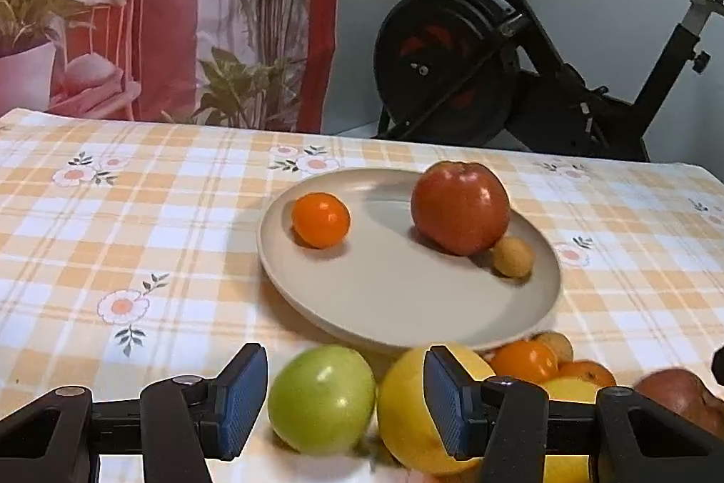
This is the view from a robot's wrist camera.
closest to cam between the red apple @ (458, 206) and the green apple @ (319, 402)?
The green apple

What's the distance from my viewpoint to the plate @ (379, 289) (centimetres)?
32.7 centimetres

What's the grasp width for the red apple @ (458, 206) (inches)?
2.7 inches

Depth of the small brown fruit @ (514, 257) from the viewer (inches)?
13.4 inches

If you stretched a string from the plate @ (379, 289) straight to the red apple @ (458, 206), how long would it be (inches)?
3.0 inches

